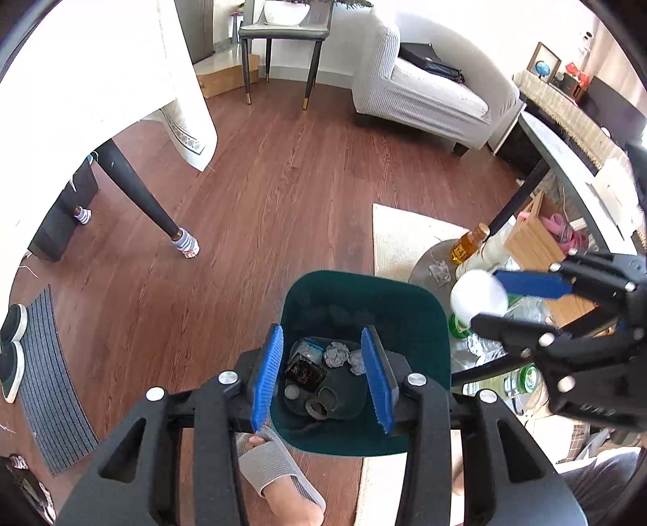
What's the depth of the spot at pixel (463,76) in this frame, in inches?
~32.0 in.

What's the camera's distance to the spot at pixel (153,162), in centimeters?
~75.6 cm.

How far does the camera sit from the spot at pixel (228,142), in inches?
~33.5 in.

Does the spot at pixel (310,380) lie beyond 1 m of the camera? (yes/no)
No.

